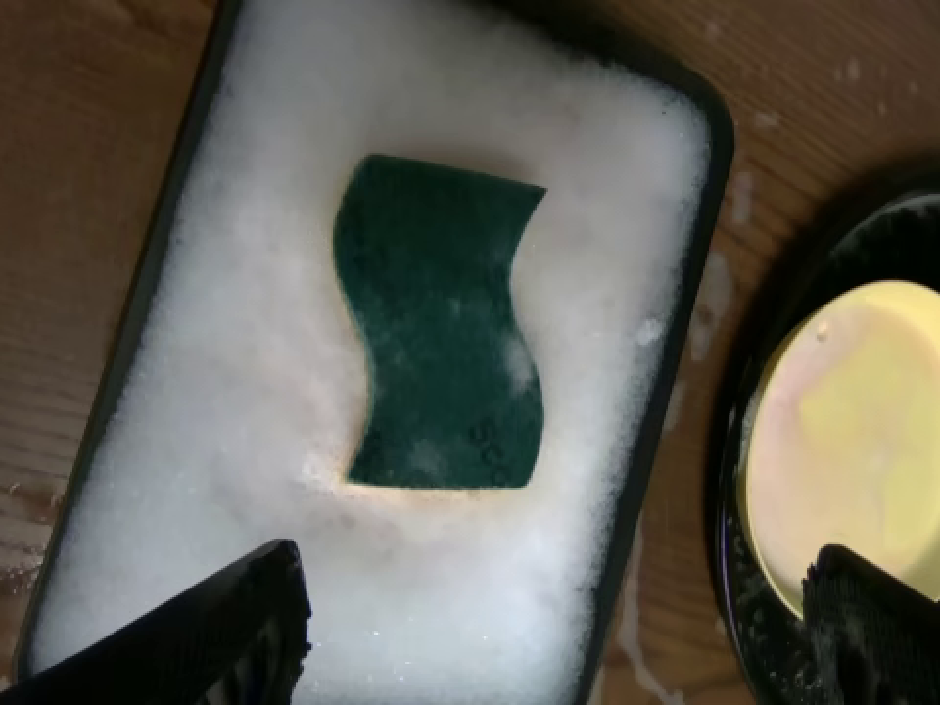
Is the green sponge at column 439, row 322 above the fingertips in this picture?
Yes.
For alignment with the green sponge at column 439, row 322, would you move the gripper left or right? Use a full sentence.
To line up with the green sponge at column 439, row 322, the gripper must shift left.
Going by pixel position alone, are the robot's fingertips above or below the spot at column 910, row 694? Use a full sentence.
The robot's fingertips appear above the spot at column 910, row 694 in the image.
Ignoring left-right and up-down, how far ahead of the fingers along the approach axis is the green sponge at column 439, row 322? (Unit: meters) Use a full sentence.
The fingertips would draw level with the green sponge at column 439, row 322 after a forward move of 0.134 meters.
